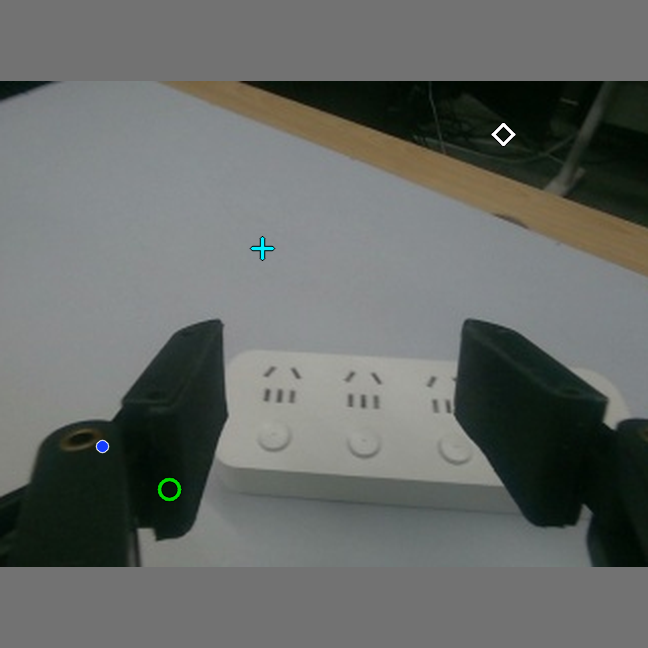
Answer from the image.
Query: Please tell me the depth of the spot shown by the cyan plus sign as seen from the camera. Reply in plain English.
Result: Roughly 344mm.
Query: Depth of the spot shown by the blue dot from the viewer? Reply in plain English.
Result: 63mm, roughly.
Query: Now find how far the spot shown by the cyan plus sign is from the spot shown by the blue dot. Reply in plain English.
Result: Roughly 292mm.
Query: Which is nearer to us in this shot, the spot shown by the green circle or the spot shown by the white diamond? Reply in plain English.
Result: That would be the spot shown by the green circle.
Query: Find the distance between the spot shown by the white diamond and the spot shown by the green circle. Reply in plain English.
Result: I get 1969mm.
